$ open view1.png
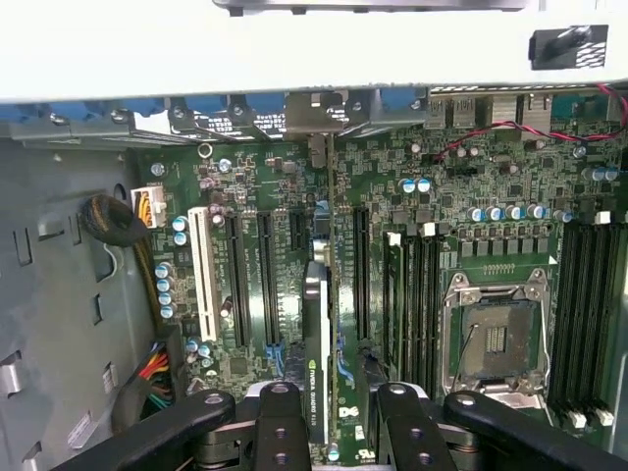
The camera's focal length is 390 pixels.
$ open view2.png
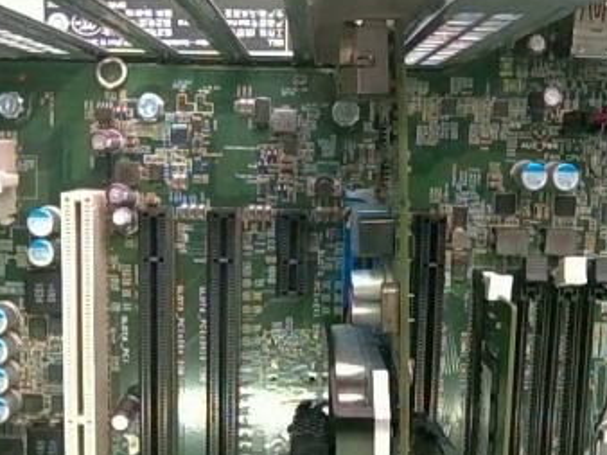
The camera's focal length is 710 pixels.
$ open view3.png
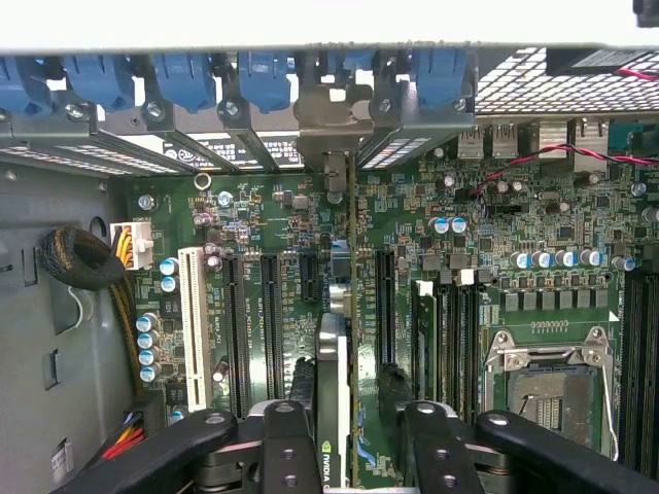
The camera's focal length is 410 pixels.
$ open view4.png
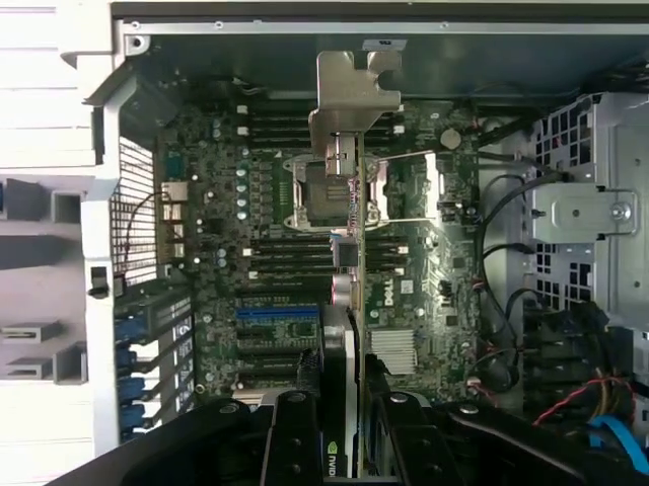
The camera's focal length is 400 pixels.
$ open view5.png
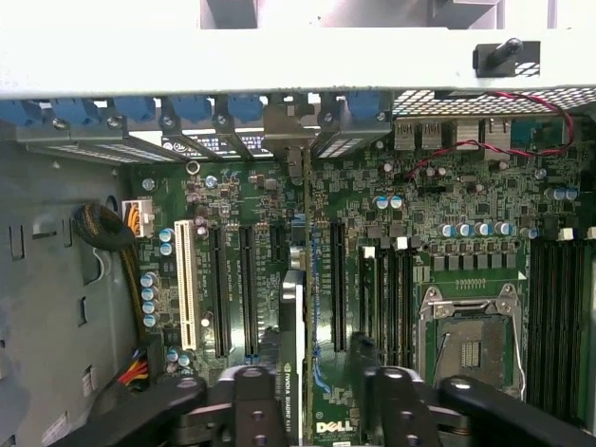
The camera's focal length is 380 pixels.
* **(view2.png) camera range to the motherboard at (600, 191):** 213 millimeters
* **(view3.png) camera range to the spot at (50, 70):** 99 millimeters
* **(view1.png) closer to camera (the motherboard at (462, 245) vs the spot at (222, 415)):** the spot at (222, 415)
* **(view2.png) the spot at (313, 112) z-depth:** 212 millimeters
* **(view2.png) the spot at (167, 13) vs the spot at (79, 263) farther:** the spot at (79, 263)
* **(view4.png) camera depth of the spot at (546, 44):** 266 millimeters
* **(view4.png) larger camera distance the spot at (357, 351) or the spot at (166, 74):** the spot at (166, 74)
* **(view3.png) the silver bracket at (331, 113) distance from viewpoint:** 109 millimeters
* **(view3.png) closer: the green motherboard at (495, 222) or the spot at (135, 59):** the spot at (135, 59)
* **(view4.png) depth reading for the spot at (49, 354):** 398 millimeters
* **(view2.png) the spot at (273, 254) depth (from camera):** 217 millimeters
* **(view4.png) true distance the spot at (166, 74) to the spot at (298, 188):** 148 millimeters
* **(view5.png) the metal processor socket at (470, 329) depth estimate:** 264 millimeters
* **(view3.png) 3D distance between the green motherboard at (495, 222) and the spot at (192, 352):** 177 millimeters
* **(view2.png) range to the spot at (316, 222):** 215 millimeters
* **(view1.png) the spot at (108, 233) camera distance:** 183 millimeters
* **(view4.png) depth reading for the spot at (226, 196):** 388 millimeters
